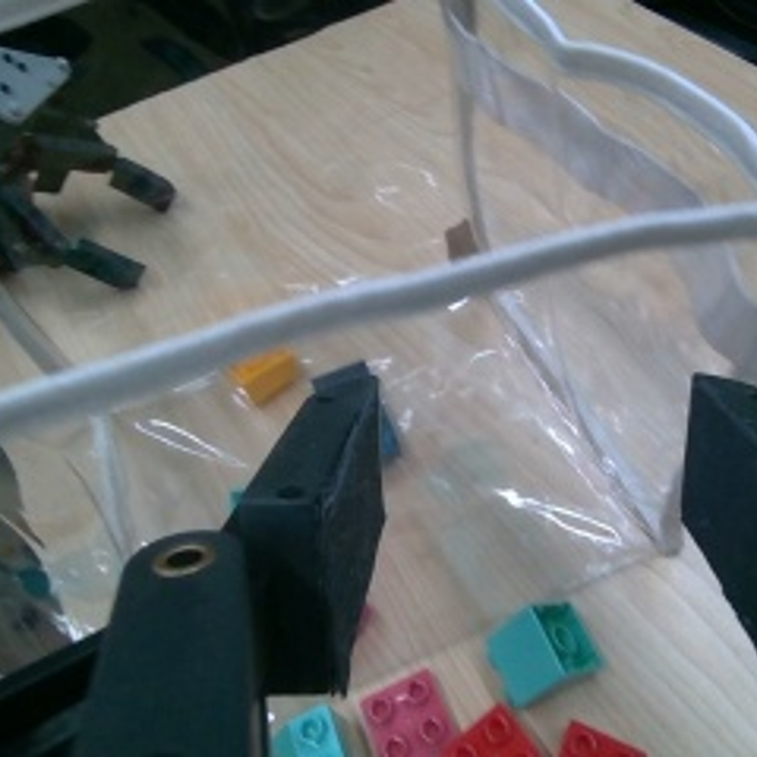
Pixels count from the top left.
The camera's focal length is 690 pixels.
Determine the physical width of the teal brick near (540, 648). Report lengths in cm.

4.2

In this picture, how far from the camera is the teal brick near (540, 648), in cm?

27.3

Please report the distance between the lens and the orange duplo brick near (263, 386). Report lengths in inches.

14.5

